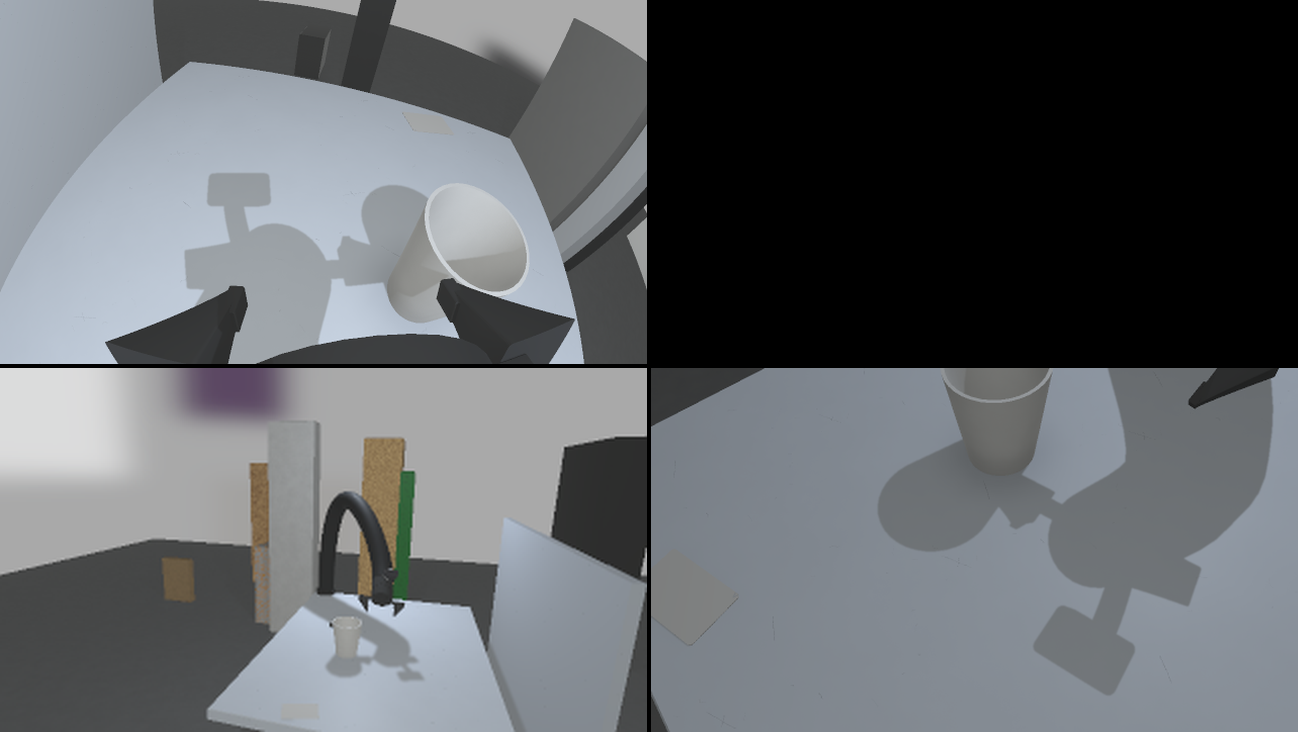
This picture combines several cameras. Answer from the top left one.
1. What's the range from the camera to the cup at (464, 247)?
around 0.213m
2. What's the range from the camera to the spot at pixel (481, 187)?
around 0.351m
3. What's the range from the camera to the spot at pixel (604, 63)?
around 0.723m
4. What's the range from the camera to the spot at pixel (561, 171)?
around 1.041m
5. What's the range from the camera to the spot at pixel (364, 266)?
around 0.244m
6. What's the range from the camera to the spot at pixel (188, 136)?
around 0.321m
